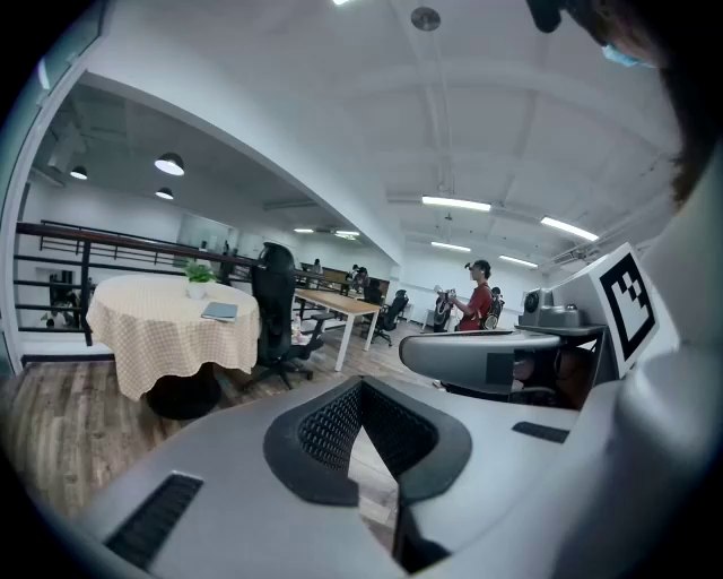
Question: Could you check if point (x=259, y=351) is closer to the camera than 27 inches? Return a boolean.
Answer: false

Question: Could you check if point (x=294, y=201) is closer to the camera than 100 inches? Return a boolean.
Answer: false

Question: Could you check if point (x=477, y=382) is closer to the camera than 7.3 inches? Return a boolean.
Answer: true

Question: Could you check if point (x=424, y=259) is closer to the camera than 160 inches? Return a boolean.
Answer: false

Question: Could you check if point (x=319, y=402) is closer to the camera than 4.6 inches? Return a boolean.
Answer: true

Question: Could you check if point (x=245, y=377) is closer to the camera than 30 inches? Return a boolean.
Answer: false

